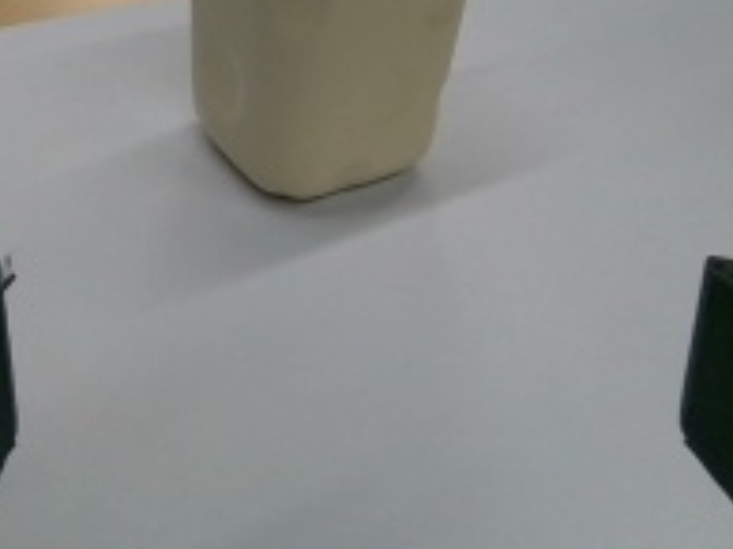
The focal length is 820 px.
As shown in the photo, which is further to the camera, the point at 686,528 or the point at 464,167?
the point at 464,167

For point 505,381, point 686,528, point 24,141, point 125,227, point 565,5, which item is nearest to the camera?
point 686,528

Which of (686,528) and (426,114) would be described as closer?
(686,528)

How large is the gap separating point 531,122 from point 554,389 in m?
0.161

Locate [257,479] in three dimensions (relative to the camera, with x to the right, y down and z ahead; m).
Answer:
(-0.030, 0.055, 0.219)

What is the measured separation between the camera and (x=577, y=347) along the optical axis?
27.5cm

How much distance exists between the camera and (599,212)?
335 mm

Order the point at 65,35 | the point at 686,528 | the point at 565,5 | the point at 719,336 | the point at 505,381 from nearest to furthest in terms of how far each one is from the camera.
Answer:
the point at 719,336, the point at 686,528, the point at 505,381, the point at 65,35, the point at 565,5

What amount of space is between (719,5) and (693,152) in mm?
184

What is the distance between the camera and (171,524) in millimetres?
205

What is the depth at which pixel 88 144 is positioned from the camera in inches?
12.74

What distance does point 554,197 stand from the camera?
0.339 m

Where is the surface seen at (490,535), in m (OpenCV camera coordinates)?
(0.031, 0.067, 0.218)

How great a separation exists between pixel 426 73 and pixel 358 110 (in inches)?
1.17

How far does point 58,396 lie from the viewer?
0.749 feet

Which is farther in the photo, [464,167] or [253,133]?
[464,167]

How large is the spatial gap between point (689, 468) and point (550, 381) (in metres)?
0.044

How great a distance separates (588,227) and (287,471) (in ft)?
0.539

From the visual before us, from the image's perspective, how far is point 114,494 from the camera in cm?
20.8

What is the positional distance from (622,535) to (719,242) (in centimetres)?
14.9

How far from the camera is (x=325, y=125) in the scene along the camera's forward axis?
28.6 cm

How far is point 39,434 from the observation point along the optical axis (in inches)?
8.59

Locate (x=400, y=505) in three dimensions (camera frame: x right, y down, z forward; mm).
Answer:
(8, 61, 220)
